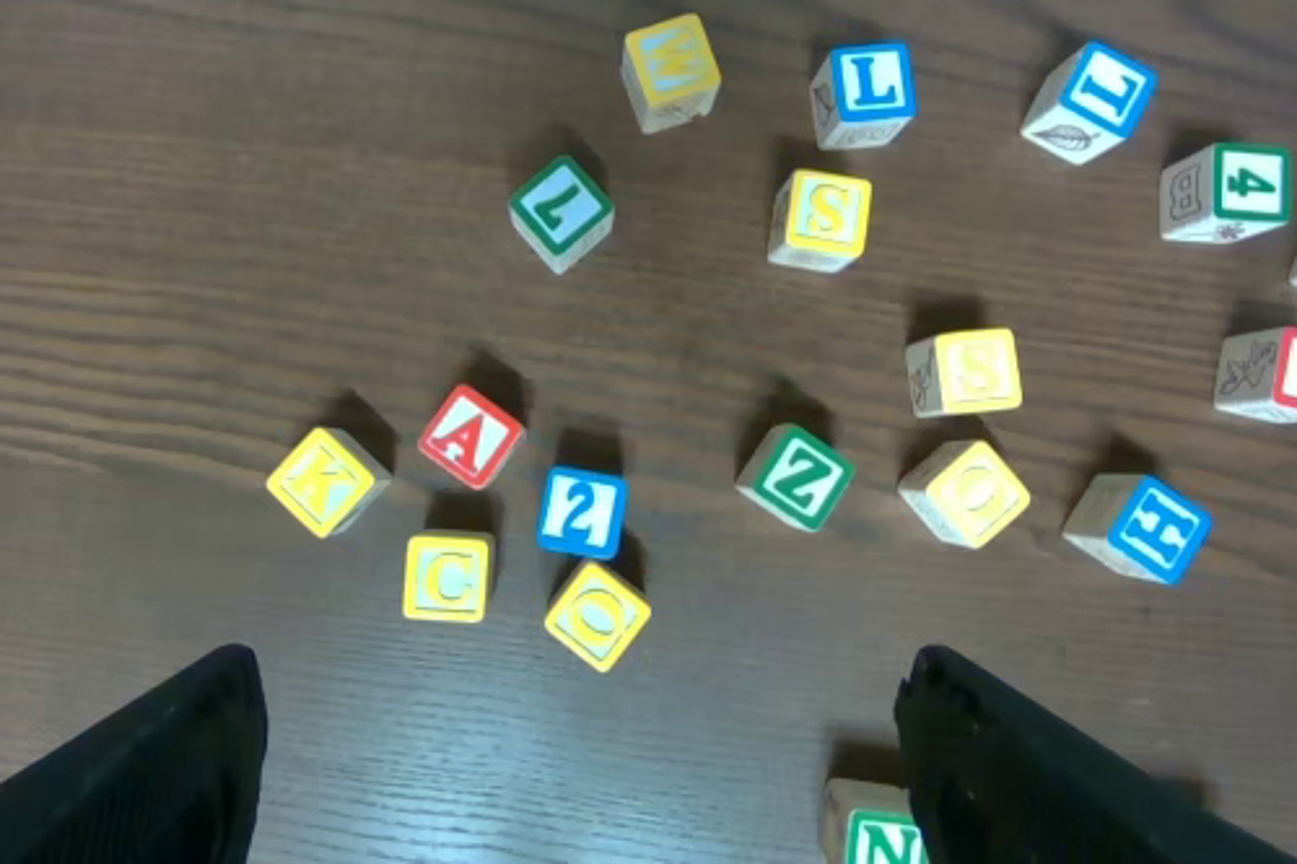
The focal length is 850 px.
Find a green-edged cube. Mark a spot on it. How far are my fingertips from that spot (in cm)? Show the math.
Where the fingertips would meet: pixel (565, 696), depth ≈ 9.5 cm
Green-edged cube: pixel (559, 203), depth ≈ 31.9 cm
Ahead = object depth − fingertip depth = 31.9 − 9.5 = 22.4 cm
Right of the fingertips ≈ -0.5 cm
Down from the fingertips ≈ -10.7 cm
Total distance = √(ahead² + right² + down²) = √(22.4² + (-0.5)² + (-10.7)²) = 24.8 cm
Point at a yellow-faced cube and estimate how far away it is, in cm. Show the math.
Position in the image: (600, 608)
Edge pixels: (564, 589), (632, 642)
Span in the image = √((632 − 564)² + (642 − 589)²) = 86 px
Real span ≈ 3.1 cm
Depth = focal length × real span ÷ span in the image = 850 × 3.1 ÷ 86 = 30.6 cm
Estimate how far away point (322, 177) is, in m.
0.351
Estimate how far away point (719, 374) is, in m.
0.344
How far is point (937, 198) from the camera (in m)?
0.350
